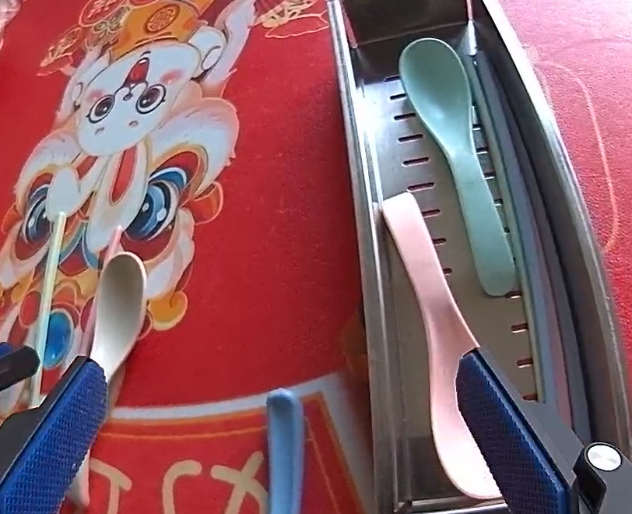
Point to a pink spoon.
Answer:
[432,327]

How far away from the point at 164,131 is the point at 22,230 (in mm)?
141

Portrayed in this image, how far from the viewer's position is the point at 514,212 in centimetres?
21.4

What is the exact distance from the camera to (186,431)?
0.740 ft

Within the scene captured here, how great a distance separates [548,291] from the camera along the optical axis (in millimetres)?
198

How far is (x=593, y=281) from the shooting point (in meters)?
0.16

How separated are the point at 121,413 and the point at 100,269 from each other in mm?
96

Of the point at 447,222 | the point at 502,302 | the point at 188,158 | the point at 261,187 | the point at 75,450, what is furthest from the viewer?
the point at 188,158

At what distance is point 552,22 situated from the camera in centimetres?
26.0

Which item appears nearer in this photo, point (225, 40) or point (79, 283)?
point (79, 283)

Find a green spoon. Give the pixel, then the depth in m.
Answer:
(455, 139), 0.234 m

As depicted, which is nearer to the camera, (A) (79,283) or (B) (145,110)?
(A) (79,283)

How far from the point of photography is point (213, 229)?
0.887 feet

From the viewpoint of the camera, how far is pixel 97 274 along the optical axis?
28.4 centimetres

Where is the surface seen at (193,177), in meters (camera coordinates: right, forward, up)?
(-0.076, 0.291, 0.050)

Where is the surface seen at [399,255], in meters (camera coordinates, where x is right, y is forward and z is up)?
(0.038, 0.216, 0.000)

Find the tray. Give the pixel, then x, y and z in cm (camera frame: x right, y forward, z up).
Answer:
(363, 202), at (2.0, 20.1, 2.3)

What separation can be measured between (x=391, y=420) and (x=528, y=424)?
0.08 metres

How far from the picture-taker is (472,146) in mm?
230

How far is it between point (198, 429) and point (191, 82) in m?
0.24
